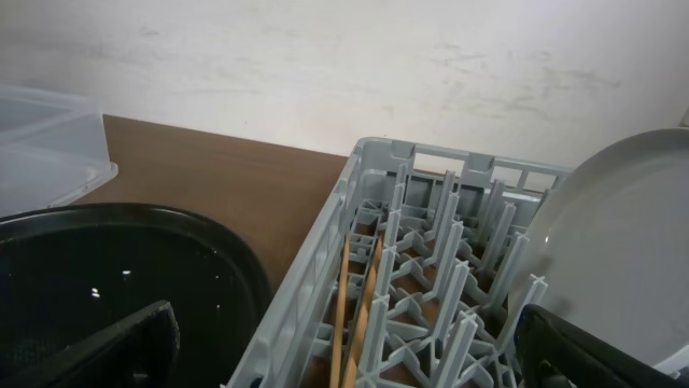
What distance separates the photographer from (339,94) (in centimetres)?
60.5

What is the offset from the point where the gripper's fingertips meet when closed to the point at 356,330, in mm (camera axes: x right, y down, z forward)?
(13, 75, 184)

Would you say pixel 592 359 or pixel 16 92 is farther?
pixel 16 92

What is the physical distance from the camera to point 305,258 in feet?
0.77

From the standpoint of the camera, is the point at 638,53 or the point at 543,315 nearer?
the point at 543,315

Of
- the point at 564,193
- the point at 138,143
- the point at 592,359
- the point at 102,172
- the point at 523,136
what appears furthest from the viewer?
the point at 138,143

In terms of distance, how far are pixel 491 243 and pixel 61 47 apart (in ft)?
2.79

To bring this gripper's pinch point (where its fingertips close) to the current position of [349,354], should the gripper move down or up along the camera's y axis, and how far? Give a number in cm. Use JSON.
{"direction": "down", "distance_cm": 8.5}

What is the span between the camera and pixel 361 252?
1.225 ft

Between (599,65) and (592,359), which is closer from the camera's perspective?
(592,359)

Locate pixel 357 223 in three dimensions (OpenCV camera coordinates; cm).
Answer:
(2.1, 3.9, 44.8)

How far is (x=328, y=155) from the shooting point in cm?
64.8

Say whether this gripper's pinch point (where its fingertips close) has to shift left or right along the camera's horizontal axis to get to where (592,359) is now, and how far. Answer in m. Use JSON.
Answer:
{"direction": "right", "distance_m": 0.049}

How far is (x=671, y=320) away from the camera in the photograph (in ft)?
0.65

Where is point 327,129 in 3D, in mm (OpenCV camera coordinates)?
(-25, -114, 638)

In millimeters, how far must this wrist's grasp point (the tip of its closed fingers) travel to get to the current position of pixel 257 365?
102

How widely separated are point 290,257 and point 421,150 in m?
0.21

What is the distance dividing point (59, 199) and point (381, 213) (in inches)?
15.91

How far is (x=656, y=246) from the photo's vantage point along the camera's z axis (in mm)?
231

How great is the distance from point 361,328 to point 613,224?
215 mm

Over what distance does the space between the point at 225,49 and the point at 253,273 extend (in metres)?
0.45

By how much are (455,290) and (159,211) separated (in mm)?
336

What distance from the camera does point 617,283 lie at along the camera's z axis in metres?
0.25

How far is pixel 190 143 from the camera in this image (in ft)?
2.11

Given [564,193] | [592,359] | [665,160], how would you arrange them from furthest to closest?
1. [564,193]
2. [665,160]
3. [592,359]

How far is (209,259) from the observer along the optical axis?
36.5 cm

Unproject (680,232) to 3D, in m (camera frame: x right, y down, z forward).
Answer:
(0.214, 0.025, 0.219)
